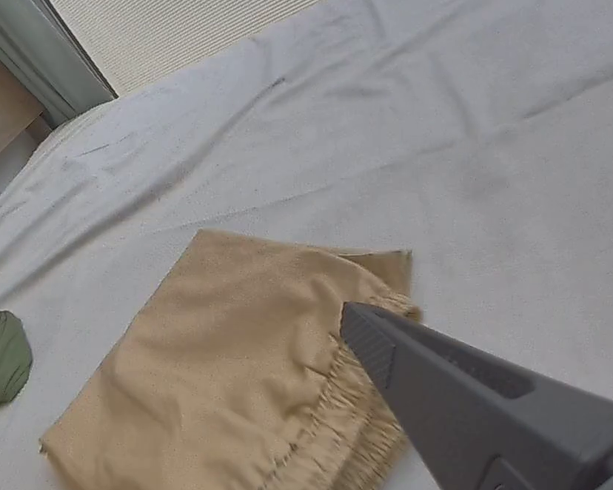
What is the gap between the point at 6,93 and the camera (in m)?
0.92

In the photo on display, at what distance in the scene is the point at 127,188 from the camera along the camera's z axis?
578mm

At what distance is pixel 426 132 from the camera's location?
0.39 metres

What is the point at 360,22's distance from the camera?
628 mm

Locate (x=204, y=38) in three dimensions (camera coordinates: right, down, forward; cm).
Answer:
(-28.5, -62.5, 103.6)

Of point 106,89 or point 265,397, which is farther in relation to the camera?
point 106,89

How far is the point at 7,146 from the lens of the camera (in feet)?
3.19

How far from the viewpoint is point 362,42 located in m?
0.58

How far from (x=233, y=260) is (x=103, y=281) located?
20.8 cm

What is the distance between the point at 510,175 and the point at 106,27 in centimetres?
121.8

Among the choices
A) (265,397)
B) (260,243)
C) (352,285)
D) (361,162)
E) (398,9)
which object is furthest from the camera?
(398,9)

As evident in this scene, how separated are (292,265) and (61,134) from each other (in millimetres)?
1071

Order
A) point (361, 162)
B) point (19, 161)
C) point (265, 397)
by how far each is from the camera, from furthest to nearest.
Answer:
point (19, 161)
point (361, 162)
point (265, 397)

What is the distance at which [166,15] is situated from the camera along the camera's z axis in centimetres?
97.3

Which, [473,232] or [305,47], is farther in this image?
[305,47]

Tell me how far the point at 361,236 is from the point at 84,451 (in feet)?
0.89

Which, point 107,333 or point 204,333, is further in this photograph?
point 107,333

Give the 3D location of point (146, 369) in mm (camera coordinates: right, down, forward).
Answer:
(-113, 100, 282)

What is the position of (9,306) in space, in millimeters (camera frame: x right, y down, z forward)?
(-424, 123, 475)

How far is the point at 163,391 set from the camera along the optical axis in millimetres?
258

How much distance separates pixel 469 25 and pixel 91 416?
1.990 feet

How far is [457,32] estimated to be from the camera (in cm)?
47.5

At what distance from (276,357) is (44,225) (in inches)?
22.63
